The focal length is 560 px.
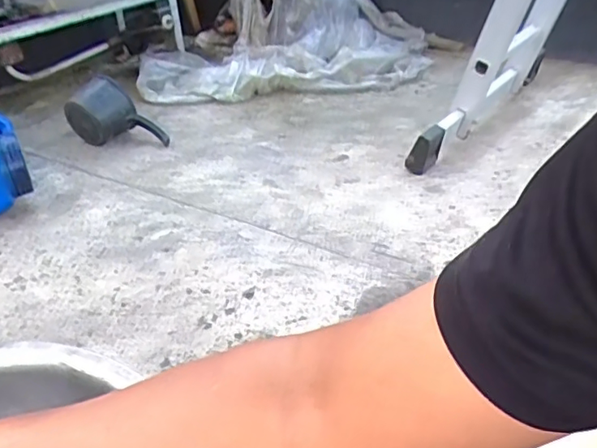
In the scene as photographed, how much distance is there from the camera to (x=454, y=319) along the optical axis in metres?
0.231

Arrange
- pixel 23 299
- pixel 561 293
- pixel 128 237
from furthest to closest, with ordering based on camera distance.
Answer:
pixel 128 237
pixel 23 299
pixel 561 293

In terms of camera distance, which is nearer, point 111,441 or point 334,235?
point 111,441

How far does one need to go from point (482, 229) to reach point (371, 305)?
29.2 centimetres

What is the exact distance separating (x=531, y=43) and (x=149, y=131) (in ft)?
3.116

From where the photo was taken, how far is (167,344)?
80.3cm

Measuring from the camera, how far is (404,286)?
0.891m

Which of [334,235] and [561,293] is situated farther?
[334,235]

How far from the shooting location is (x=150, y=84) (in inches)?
61.57

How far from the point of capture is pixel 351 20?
1.787 meters

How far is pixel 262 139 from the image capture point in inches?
52.70

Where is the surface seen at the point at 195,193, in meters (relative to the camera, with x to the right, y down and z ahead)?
(-0.210, -0.062, 1.145)

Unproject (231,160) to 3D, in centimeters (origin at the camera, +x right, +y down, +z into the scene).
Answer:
(-15.2, -14.4, 126.6)

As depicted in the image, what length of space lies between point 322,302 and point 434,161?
47.1 centimetres

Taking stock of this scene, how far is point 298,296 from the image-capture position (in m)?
0.872

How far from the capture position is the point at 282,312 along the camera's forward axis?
33.32 inches

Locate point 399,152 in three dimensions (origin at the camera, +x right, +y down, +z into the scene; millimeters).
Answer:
(229, -161, 1265)

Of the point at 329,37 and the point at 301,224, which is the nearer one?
the point at 301,224

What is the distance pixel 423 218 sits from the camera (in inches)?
40.95

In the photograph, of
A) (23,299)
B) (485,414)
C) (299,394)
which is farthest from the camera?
(23,299)

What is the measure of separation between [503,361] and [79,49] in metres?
1.695

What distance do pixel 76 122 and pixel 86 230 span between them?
368 millimetres

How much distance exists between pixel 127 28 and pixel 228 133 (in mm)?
668
